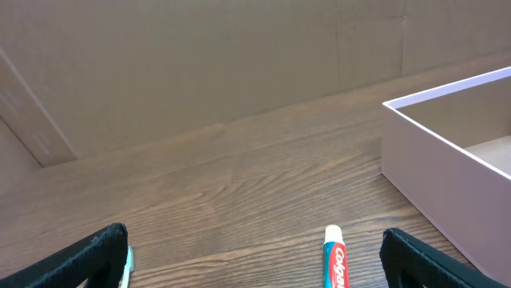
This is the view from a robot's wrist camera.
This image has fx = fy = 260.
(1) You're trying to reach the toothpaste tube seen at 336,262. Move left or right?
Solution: Right
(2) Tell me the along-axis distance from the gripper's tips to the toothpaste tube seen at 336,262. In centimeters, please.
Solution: 9.3 cm
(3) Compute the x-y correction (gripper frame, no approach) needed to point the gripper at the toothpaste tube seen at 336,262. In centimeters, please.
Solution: Right: 7.4 cm, then down: 12.7 cm
